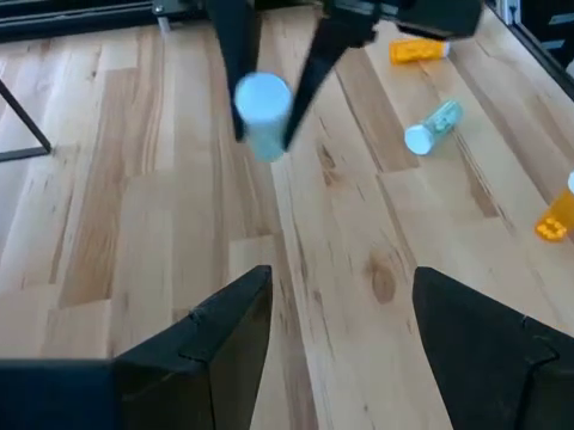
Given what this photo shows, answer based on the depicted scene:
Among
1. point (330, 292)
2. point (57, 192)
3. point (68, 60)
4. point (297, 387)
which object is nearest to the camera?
point (297, 387)

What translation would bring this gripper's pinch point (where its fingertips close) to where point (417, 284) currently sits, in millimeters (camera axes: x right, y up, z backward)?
(16, 2, 9)

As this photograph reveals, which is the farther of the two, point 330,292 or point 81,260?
point 81,260

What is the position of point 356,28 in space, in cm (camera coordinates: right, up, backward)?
(3.6, 9.7, -19.8)

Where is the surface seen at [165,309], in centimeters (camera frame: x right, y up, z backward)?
(-8.6, -6.8, -28.3)

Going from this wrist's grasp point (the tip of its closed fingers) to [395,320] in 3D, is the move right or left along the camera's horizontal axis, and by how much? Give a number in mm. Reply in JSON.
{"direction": "right", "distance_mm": 57}

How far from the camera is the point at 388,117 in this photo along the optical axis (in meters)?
0.381

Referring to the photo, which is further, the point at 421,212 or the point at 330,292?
the point at 421,212

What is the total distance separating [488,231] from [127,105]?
372 mm

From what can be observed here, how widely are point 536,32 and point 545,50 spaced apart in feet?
0.671

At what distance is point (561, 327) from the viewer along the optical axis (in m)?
0.250

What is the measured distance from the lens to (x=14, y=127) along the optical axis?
412mm

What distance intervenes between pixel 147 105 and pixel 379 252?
28.8cm

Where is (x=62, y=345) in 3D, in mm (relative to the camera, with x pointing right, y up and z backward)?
(-153, -90, -274)

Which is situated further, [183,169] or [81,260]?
[183,169]

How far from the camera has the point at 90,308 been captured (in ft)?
0.947

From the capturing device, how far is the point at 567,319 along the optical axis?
0.253 meters

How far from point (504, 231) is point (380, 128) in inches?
5.83

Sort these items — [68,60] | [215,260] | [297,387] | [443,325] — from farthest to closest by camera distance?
[68,60] > [215,260] > [297,387] > [443,325]

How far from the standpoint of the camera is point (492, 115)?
37.2cm

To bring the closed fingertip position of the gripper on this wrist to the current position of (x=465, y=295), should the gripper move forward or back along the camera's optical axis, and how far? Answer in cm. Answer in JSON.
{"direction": "back", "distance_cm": 2.6}

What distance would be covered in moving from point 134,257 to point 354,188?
0.187 m

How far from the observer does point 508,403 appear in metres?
0.062

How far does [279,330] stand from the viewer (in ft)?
0.878

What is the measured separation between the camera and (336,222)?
314 mm

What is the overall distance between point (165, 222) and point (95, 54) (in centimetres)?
28.3

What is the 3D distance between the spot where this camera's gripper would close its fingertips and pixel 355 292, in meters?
0.177
